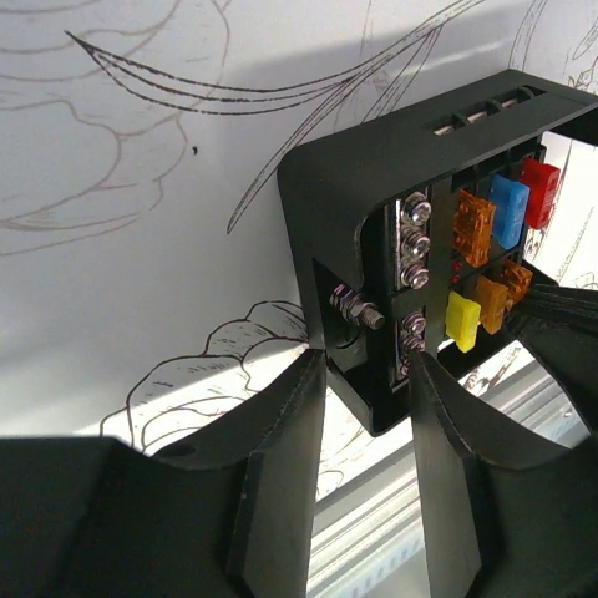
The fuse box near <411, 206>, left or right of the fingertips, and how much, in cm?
1.5 right

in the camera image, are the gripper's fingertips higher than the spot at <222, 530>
yes

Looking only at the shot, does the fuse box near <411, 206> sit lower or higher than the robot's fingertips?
higher

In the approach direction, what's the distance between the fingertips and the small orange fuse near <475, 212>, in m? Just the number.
0.015

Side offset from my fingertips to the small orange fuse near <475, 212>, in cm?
3.3 right

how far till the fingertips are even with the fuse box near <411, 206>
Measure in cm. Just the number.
0.7

